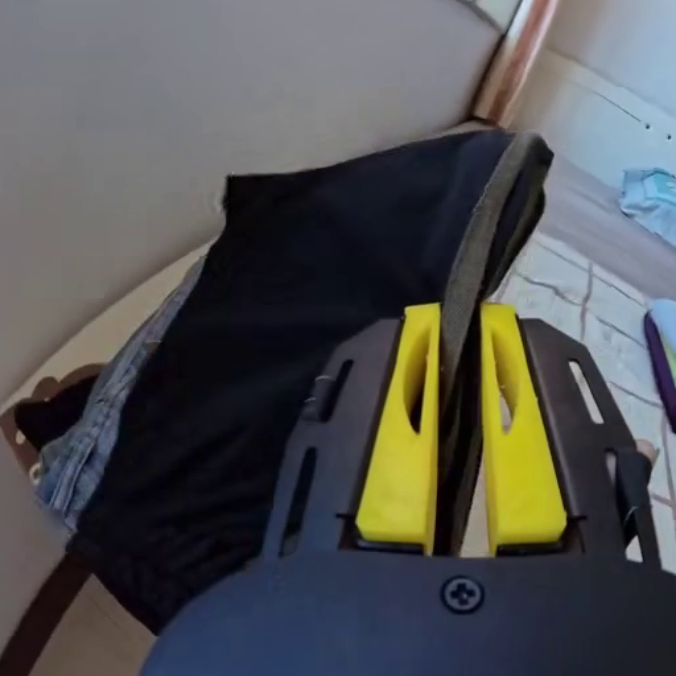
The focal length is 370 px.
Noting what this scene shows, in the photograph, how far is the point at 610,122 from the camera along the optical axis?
1.77m

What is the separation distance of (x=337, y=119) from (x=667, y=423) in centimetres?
120.0

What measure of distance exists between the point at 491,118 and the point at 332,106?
1552 millimetres

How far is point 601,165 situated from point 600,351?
2.10m

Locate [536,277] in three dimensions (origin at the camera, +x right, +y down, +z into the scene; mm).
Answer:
(531, -162, 894)

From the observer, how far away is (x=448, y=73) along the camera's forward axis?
4.570 feet

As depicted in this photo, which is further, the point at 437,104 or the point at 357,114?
the point at 437,104

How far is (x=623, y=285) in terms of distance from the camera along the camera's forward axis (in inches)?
38.79

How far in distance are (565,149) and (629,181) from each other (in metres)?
0.51

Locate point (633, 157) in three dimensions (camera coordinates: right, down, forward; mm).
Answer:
(1961, -1264, 1795)

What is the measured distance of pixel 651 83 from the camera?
4.803ft

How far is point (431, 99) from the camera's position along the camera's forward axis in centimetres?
141.9

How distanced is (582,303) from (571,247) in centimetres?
34.8

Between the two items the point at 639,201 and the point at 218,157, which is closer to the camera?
the point at 218,157

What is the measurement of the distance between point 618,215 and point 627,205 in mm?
215

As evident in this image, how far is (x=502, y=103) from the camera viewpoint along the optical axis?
1.83 meters

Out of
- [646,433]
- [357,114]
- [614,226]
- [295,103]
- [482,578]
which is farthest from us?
[614,226]

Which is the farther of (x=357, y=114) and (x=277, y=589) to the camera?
(x=357, y=114)

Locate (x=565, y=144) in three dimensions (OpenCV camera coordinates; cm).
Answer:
(152.1, -137.3, 202.3)

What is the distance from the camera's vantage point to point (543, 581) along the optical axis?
0.04m

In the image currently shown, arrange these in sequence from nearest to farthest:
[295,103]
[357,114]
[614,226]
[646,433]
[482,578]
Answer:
1. [482,578]
2. [646,433]
3. [295,103]
4. [357,114]
5. [614,226]

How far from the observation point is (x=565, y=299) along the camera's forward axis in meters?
0.86

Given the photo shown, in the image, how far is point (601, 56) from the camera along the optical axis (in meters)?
1.57
